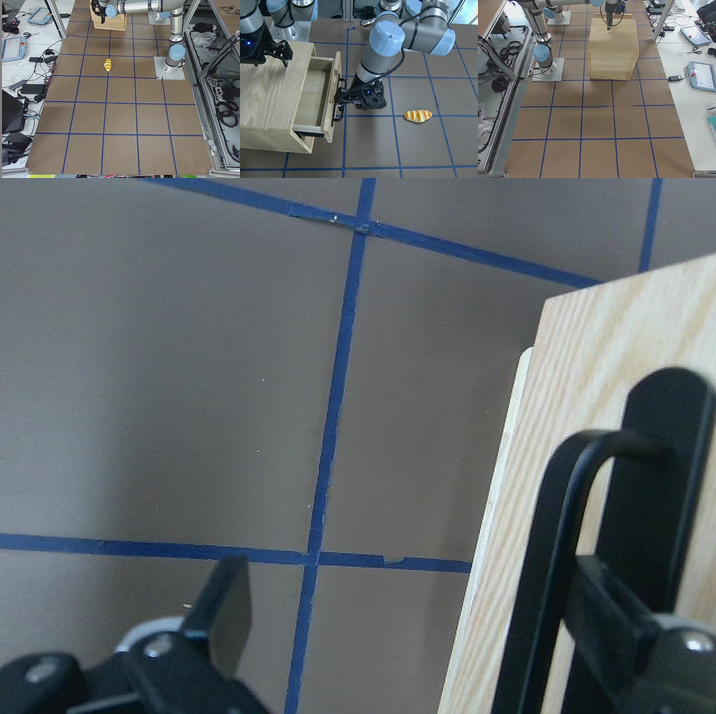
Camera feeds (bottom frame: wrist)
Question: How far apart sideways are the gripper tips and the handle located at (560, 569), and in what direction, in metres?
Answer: Right 0.040 m

